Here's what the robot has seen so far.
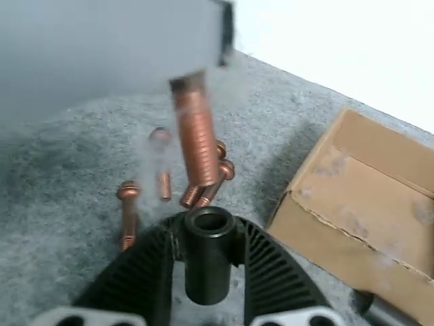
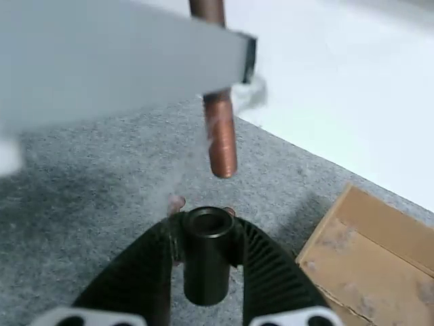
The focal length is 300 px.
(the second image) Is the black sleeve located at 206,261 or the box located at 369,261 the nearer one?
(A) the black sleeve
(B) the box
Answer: (A)
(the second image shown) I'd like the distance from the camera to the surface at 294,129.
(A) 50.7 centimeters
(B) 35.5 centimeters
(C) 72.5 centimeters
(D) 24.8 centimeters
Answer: (A)
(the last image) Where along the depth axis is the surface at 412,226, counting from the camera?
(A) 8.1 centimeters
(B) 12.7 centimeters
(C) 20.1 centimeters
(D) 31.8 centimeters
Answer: (D)
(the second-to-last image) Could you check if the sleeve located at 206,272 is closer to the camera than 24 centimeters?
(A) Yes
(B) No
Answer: (A)
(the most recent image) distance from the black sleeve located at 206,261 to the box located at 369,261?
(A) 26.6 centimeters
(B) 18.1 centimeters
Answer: (A)
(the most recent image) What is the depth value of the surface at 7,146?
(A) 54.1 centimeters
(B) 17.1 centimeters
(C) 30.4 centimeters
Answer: (C)
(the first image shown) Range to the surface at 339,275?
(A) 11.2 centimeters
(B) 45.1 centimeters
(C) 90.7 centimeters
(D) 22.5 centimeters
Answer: (D)
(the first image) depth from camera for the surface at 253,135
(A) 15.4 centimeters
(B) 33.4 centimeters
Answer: (B)
